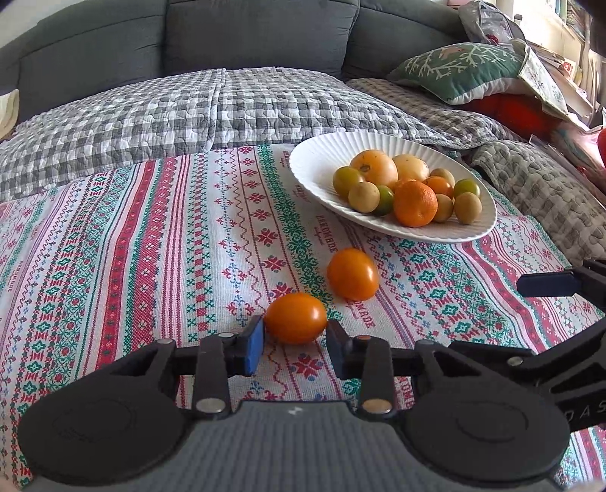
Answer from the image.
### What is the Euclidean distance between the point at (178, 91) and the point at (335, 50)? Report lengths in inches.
22.8 inches

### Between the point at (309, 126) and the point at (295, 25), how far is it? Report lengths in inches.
22.4 inches

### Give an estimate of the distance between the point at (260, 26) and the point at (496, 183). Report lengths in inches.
29.3 inches

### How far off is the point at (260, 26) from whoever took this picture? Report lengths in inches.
23.9 inches

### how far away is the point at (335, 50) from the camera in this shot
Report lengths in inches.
26.9 inches

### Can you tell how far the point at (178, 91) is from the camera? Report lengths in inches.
14.3 inches

